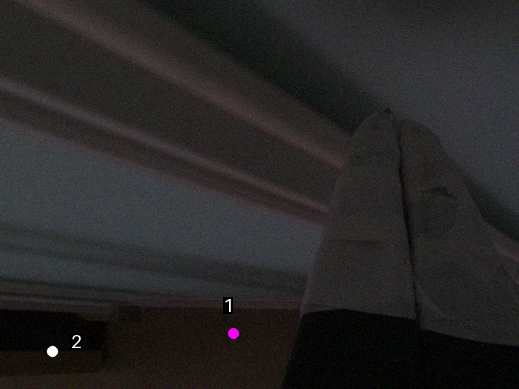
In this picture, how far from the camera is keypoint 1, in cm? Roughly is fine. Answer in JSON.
{"estimate_cm": 106}
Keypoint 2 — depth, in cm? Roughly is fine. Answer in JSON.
{"estimate_cm": 116}
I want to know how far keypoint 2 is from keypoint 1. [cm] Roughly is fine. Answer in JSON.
{"estimate_cm": 38}
